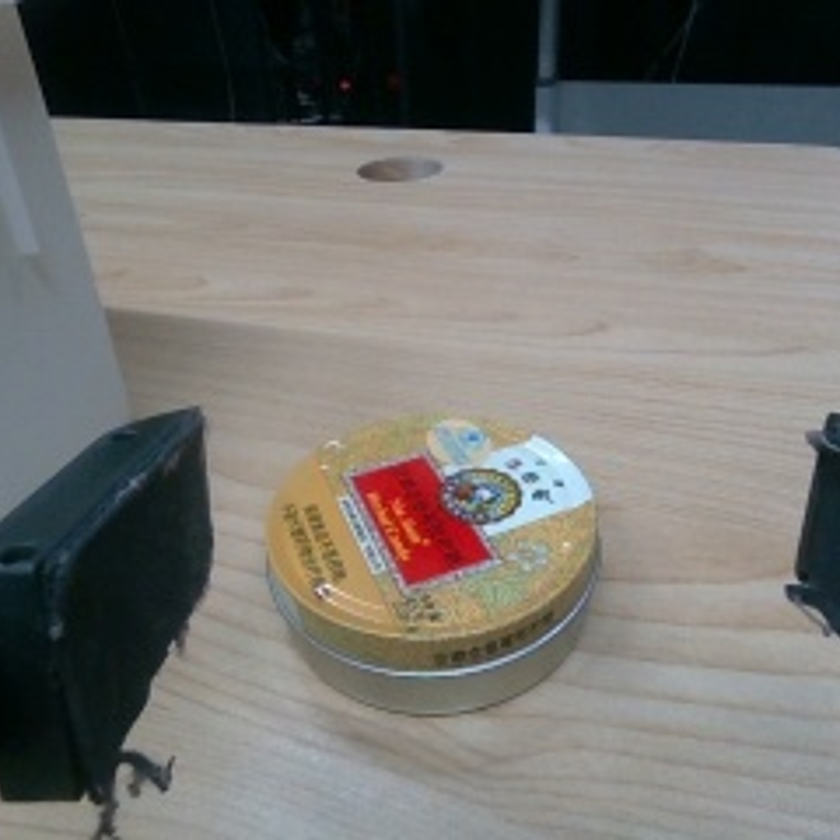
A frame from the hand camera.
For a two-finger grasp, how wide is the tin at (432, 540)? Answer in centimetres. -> 6.6 cm
